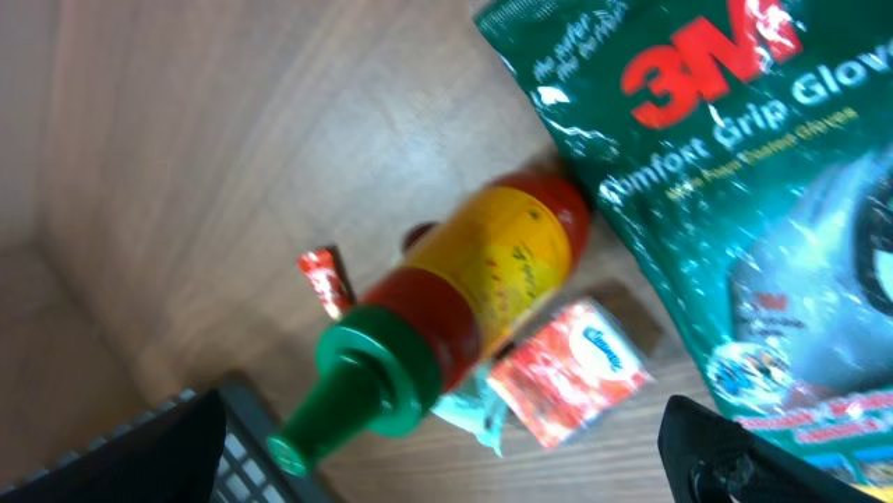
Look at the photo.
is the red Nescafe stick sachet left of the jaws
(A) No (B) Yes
B
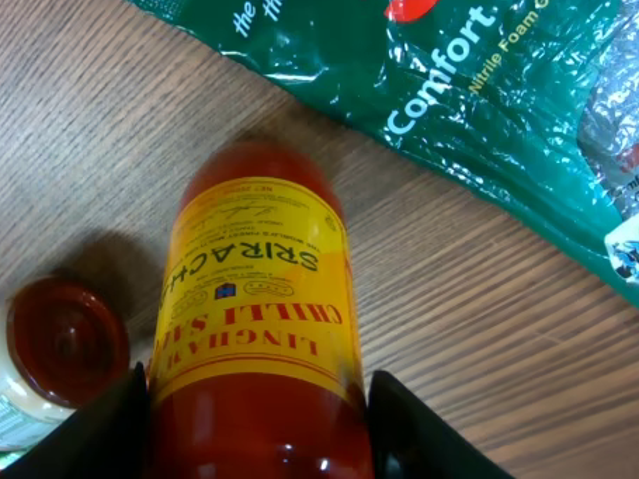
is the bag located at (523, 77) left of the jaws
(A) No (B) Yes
A
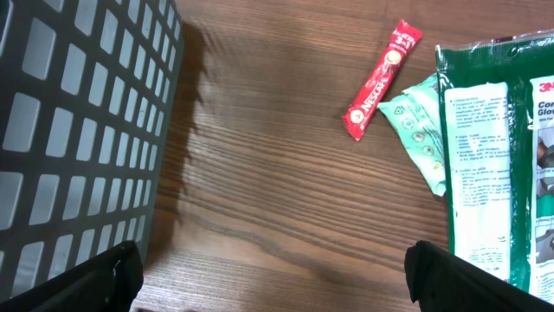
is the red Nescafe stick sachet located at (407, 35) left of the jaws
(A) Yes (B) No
B
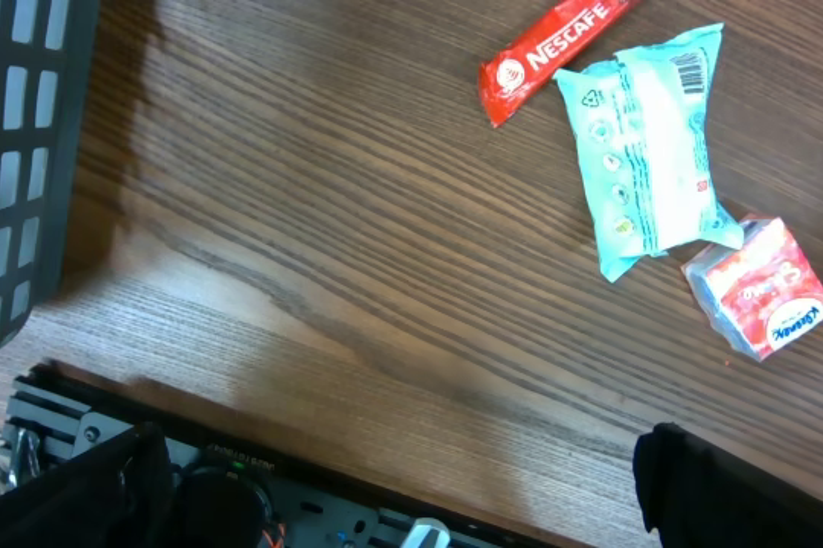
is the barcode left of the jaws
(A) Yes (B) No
B
